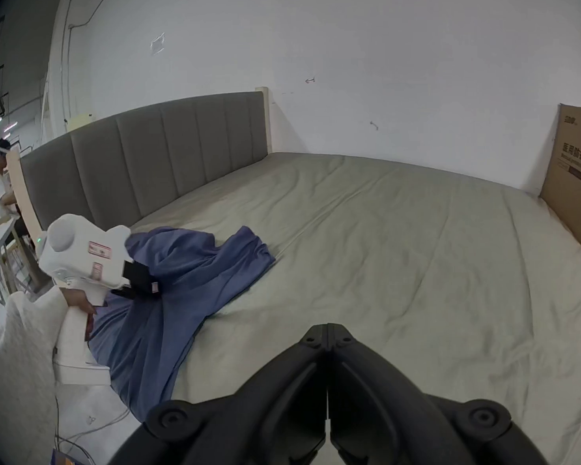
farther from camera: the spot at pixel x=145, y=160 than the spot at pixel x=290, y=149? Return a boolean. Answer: false
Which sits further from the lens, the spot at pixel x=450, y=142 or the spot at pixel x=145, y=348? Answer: spot at pixel x=450, y=142
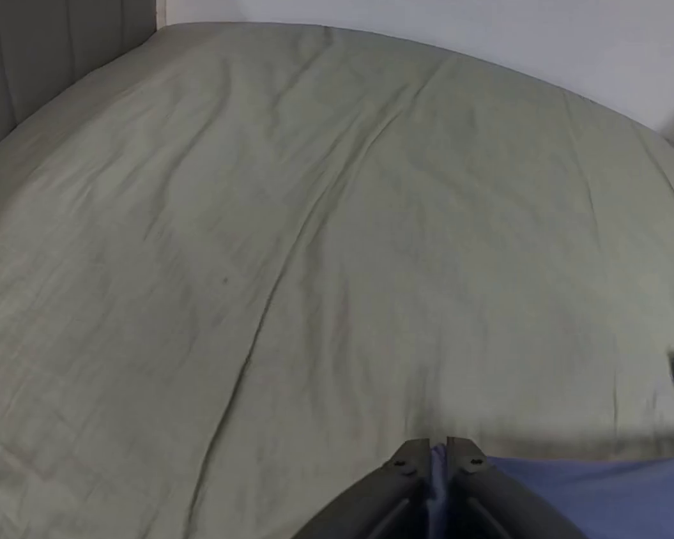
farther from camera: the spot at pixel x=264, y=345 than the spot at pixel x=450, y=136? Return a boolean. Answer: false
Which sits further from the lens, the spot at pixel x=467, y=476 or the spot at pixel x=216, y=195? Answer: spot at pixel x=216, y=195
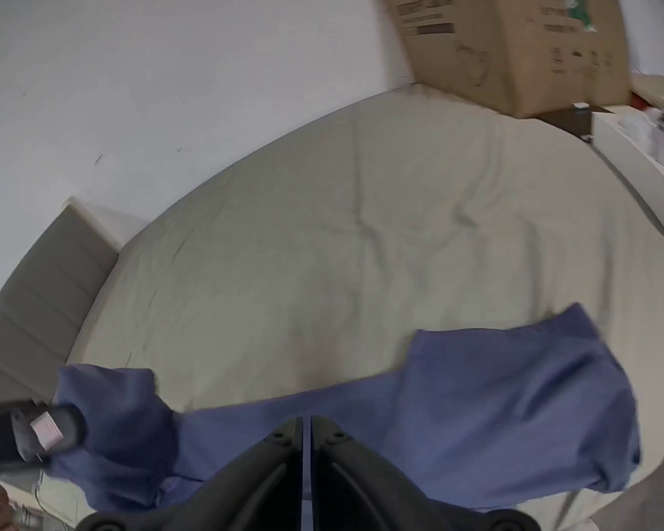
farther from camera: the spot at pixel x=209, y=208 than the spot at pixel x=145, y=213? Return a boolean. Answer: false
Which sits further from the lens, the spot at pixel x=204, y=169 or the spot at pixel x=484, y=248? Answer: spot at pixel x=204, y=169
